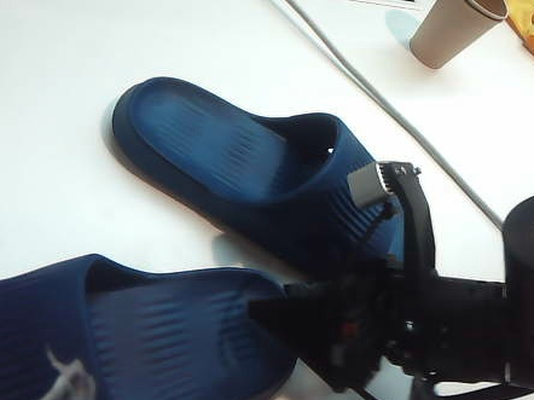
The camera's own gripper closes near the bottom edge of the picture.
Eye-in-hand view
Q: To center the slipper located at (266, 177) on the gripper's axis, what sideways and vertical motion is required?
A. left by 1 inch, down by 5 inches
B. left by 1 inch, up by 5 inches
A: A
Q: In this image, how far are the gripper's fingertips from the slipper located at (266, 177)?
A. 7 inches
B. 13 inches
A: B
